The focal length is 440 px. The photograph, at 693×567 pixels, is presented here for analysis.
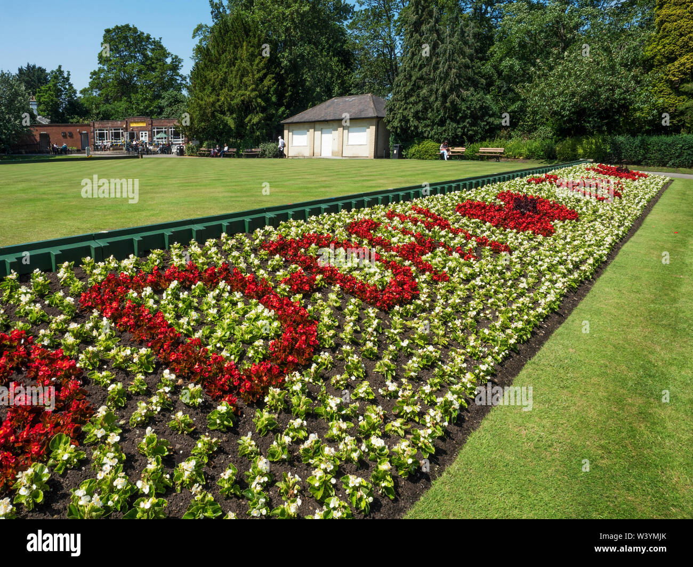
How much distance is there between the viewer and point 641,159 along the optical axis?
2930cm

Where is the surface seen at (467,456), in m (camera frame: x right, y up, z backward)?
(0.97, -1.39, -3.56)

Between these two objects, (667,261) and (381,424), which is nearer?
(381,424)

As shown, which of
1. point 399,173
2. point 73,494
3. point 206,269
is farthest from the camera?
point 399,173

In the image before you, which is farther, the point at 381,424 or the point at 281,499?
the point at 381,424

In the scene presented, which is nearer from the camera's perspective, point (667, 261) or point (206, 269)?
point (206, 269)

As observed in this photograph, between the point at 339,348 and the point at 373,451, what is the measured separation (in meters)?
1.41

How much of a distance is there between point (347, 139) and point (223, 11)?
2974cm

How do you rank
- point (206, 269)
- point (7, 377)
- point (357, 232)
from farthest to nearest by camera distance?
point (357, 232), point (206, 269), point (7, 377)

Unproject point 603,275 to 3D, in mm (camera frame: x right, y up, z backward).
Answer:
(4604, 143, -7938)

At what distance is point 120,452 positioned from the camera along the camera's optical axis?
3018mm

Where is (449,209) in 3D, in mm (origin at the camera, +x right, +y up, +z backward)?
(2382, 1711, -10242)

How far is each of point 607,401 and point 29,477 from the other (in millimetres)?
4705

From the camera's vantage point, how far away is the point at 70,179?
641 inches

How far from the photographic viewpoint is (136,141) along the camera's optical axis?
47000 millimetres

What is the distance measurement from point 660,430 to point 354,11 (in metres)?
63.2

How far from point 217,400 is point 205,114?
4384 cm

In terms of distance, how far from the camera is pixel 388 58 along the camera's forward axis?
180 feet

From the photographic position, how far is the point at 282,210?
316 inches

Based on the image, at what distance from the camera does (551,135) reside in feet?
100

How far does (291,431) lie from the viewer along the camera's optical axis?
137 inches

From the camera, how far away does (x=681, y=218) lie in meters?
12.9

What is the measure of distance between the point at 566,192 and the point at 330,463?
13929mm
